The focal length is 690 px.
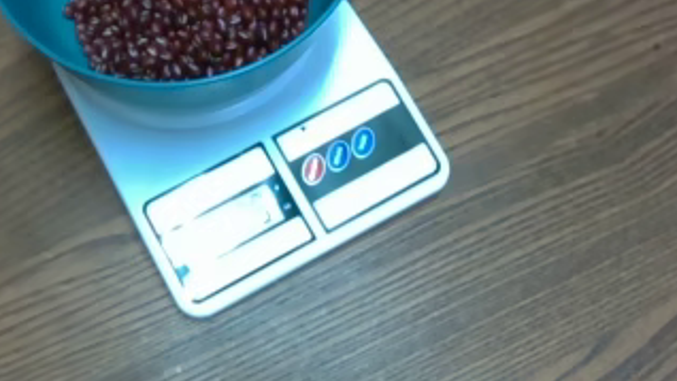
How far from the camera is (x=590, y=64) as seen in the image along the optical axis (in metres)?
0.40

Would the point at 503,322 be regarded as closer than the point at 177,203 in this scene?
No

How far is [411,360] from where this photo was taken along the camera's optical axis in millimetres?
344

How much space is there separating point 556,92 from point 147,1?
0.22 meters

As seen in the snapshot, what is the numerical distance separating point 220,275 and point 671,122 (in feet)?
0.83

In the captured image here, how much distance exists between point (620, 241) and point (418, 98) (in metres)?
0.13

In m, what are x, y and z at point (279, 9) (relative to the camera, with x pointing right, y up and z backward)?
(-0.029, 0.088, -0.339)

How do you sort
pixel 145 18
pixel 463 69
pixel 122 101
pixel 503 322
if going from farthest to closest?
pixel 463 69 > pixel 503 322 > pixel 145 18 > pixel 122 101

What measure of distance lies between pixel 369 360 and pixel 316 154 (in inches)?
4.13

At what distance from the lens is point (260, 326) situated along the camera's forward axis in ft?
1.12

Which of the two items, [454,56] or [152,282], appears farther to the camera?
[454,56]

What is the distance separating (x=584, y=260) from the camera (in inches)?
14.54

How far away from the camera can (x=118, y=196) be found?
0.35 meters

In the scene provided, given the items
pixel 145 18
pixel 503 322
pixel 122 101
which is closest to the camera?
pixel 122 101

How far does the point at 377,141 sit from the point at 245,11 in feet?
0.30

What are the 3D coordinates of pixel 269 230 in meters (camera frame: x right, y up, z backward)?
(-0.035, -0.020, -0.338)

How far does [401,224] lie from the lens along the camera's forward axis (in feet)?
1.20

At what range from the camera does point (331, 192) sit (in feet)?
1.14

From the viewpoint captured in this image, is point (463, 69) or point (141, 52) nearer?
point (141, 52)

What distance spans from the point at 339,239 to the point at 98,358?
5.22 inches

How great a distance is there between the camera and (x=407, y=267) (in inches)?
14.09

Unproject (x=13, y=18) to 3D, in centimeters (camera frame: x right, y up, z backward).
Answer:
(-13.0, 6.9, -26.2)

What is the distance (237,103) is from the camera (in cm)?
32.8
